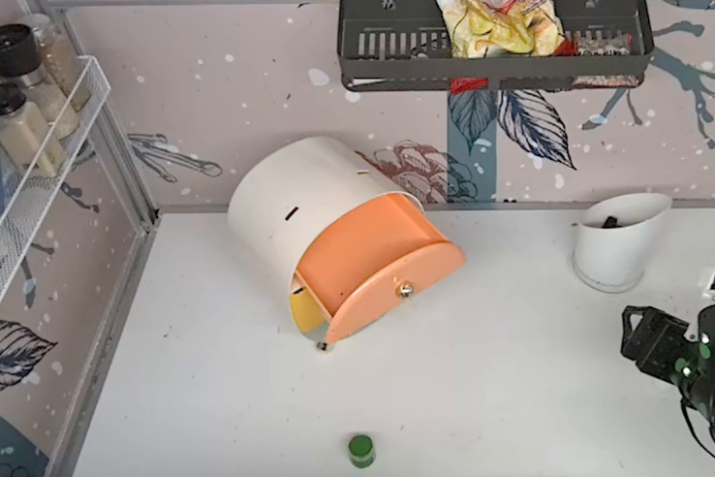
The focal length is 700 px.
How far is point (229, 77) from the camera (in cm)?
108.5
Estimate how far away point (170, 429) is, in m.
0.95
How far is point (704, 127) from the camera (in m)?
1.19
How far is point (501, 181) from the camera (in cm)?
124.3
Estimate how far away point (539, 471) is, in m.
0.92
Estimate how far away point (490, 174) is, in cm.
123.5
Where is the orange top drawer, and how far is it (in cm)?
(363, 261), 90.6 cm
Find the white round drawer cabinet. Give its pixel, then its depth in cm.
(286, 192), 94.7 cm
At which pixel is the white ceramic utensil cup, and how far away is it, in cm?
(611, 239), 106.2 cm
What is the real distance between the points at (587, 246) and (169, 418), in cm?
64.6
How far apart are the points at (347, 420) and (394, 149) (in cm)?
46.9
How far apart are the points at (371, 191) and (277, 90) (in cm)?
30.2
